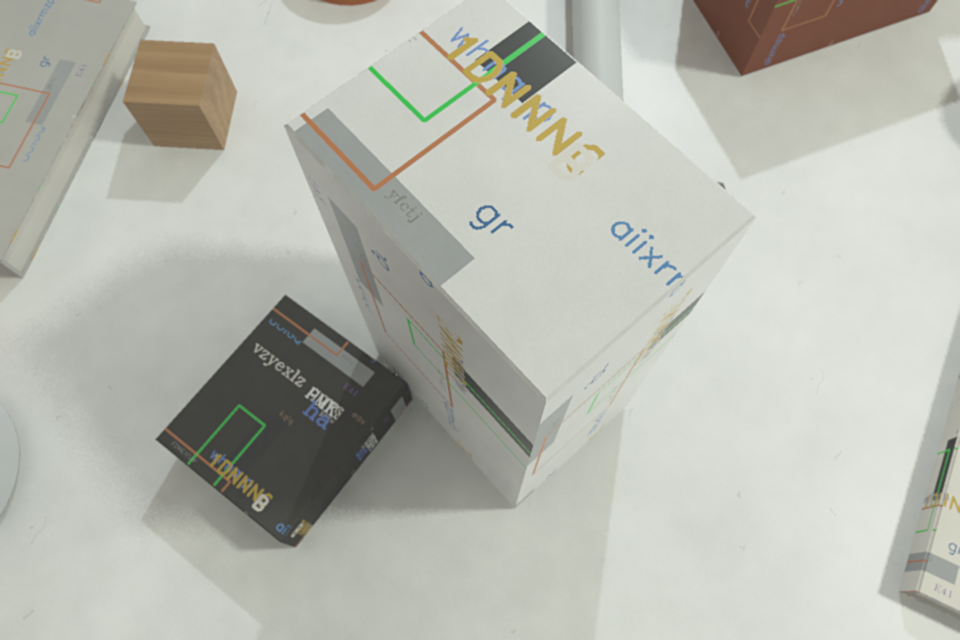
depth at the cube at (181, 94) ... 35.6 centimetres
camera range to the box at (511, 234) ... 17.2 centimetres
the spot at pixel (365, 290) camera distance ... 25.3 centimetres
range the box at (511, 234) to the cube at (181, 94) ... 25.1 centimetres
